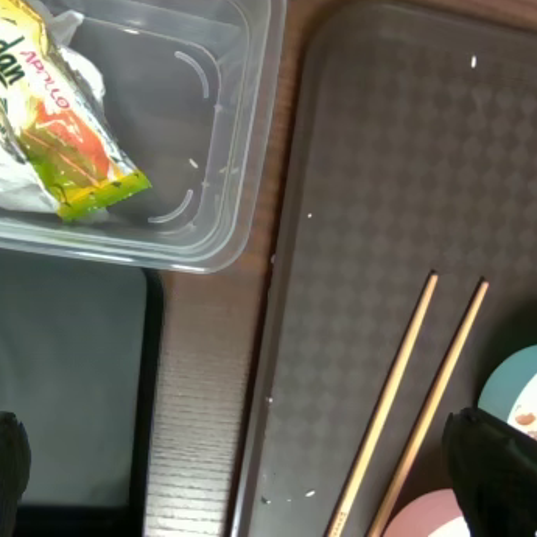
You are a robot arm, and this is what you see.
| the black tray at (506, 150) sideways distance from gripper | Right: 7.1 in |
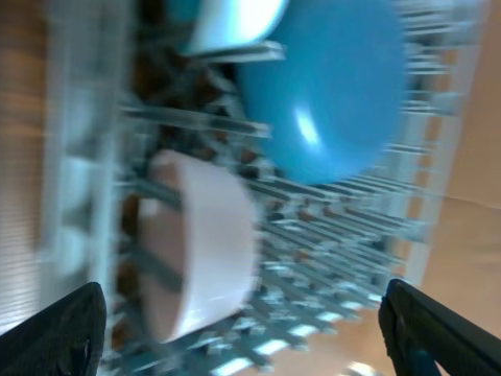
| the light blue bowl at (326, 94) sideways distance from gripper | Right: 2.6 in |
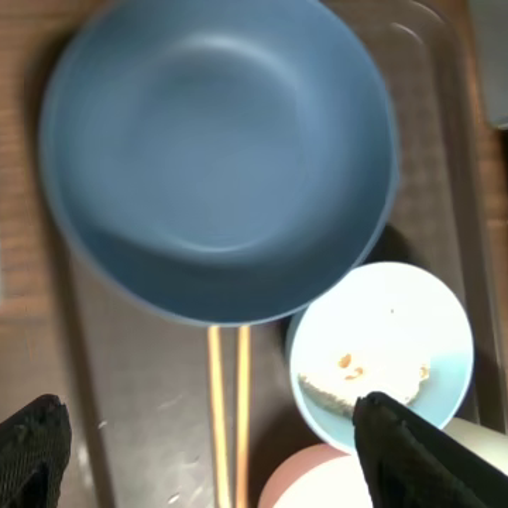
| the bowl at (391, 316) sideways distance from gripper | Right: 4.9 in |
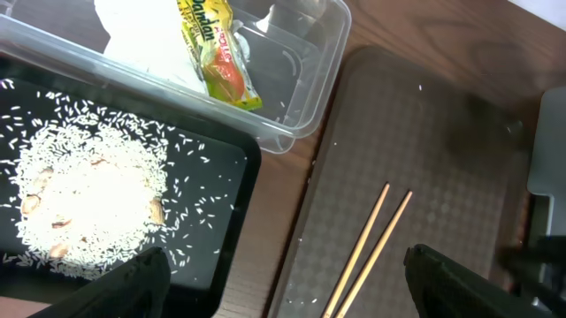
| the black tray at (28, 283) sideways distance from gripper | Left: 9.2 in |
